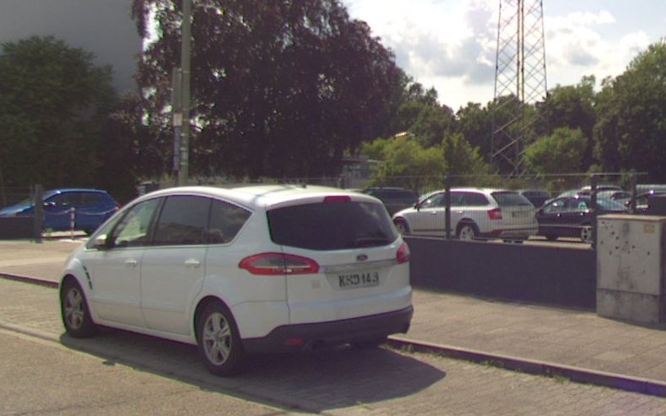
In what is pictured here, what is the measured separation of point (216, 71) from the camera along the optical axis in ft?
159

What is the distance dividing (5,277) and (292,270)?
10.6 m

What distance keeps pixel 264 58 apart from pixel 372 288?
3354 cm

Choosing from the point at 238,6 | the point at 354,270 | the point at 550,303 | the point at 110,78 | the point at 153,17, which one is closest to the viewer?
the point at 354,270

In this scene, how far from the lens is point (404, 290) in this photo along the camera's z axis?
7.69m

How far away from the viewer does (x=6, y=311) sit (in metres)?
11.9

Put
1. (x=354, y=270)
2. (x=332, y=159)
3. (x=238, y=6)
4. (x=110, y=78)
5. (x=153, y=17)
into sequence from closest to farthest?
(x=354, y=270)
(x=238, y=6)
(x=153, y=17)
(x=332, y=159)
(x=110, y=78)

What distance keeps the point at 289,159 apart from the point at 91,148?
1047 cm

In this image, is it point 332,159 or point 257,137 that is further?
point 332,159

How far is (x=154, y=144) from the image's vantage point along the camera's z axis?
146 ft

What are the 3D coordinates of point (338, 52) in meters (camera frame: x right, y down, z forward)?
(0.37, -7.28, 40.68)

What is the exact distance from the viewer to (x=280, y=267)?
714cm

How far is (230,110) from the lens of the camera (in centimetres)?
4331

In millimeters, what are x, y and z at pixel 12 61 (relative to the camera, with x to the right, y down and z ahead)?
(-15909, -7267, 45487)

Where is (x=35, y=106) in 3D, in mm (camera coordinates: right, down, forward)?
(-14376, -4881, 44164)

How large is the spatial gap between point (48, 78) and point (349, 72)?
1543cm

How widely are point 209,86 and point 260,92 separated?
523 centimetres

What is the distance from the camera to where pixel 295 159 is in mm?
45331

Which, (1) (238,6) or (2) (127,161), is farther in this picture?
(2) (127,161)

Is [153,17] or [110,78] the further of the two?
[110,78]

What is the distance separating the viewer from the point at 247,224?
288 inches

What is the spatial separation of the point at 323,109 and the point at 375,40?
468cm

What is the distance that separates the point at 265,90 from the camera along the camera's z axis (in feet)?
135
